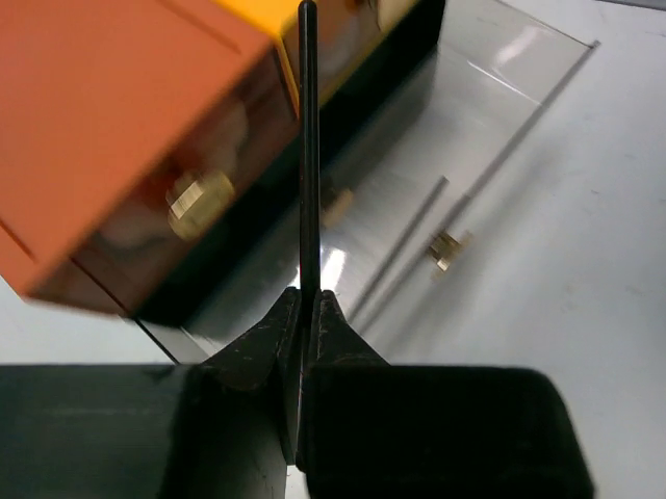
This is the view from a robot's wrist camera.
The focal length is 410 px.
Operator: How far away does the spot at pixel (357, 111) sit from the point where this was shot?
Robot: 339 mm
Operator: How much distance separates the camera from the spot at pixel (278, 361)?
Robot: 82 mm
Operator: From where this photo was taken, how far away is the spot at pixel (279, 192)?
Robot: 304 mm
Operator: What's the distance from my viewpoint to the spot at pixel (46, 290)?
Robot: 180 mm
